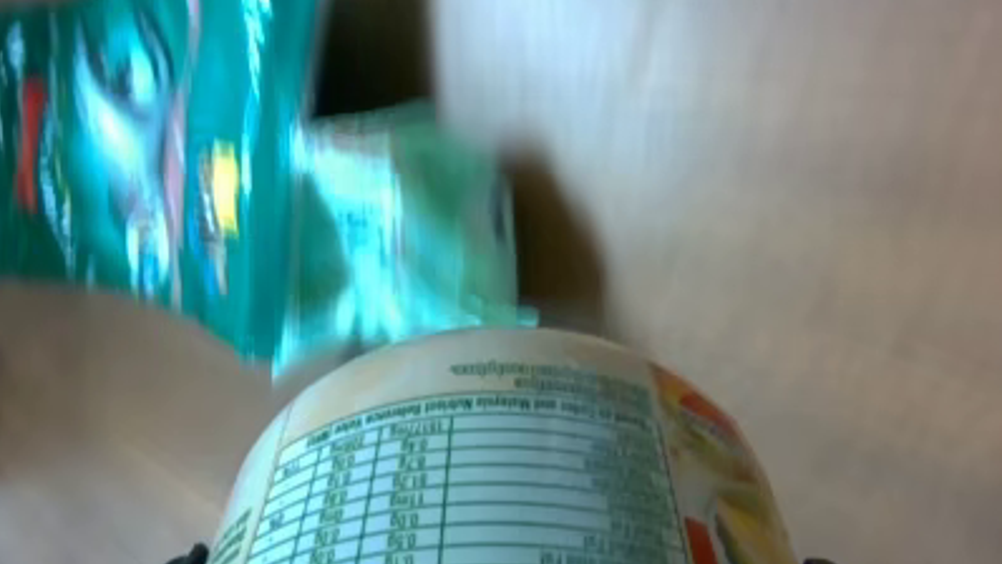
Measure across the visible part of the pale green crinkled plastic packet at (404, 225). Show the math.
True size ≈ 6.7 cm
Edges: (295, 246), (508, 207)
Size in the image = √((508 - 295)² + (246 - 207)²) = 217 px
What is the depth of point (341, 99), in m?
0.290
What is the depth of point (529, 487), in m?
0.072
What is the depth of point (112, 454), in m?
0.406
